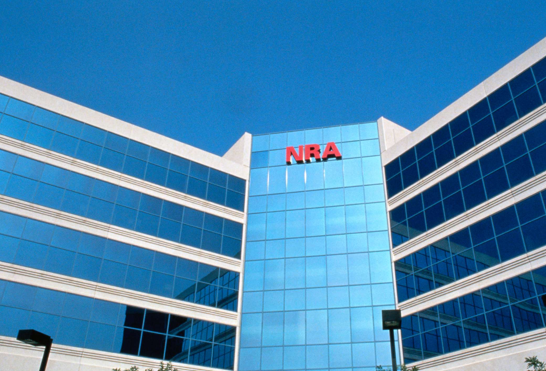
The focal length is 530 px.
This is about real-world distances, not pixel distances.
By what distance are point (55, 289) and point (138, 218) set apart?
7.58m

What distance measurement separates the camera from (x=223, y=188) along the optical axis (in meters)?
43.1

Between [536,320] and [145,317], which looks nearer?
[536,320]

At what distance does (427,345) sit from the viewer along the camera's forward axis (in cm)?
3339

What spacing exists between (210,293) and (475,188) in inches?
766

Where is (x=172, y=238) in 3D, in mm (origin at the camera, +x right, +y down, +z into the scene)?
(-7211, 3852, 38512)

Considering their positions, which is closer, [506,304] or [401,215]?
[506,304]

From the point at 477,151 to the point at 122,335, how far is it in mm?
25560

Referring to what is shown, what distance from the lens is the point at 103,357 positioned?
1268 inches

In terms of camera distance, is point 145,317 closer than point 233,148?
Yes

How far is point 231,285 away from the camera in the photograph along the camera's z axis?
130 ft

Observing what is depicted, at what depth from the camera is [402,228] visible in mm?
38422

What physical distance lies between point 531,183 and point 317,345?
55.6 feet

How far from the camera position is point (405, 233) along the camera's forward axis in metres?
38.0

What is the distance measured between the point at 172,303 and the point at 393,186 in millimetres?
18380

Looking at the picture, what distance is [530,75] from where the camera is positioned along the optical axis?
32.6m

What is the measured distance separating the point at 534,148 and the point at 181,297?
961 inches

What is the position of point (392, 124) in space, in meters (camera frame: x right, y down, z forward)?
(9.94, -5.06, 44.30)

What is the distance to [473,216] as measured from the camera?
33.5 meters

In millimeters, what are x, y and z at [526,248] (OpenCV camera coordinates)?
(14046, 3519, 29488)

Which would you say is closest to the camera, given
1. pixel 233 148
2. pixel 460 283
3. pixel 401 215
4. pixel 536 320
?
pixel 536 320

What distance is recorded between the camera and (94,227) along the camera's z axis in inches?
1398

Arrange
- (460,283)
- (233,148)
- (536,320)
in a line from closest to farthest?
(536,320), (460,283), (233,148)
